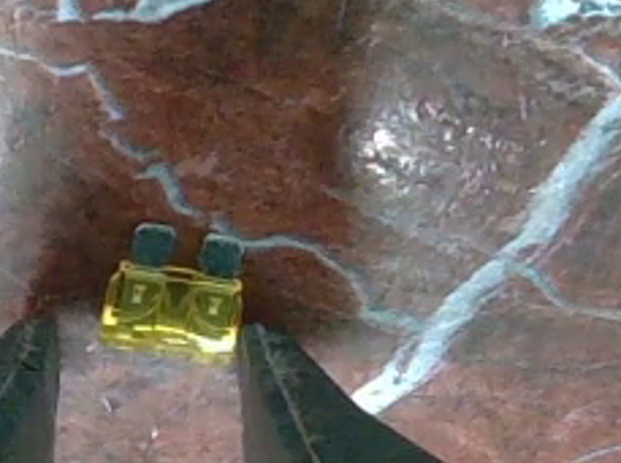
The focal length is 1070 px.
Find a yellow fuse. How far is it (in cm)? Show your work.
Location: (174, 312)
Edges: (109, 282), (240, 302)
Size in pixels = sqrt((240 - 109)^2 + (302 - 282)^2) = 133 px
Real size: about 1.8 cm
Depth = focal length * real size / size in pixels = 1070 * 1.8 / 133 = 14.5 cm
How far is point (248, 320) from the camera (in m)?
0.146
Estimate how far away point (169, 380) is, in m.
0.153
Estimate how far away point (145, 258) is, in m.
0.140
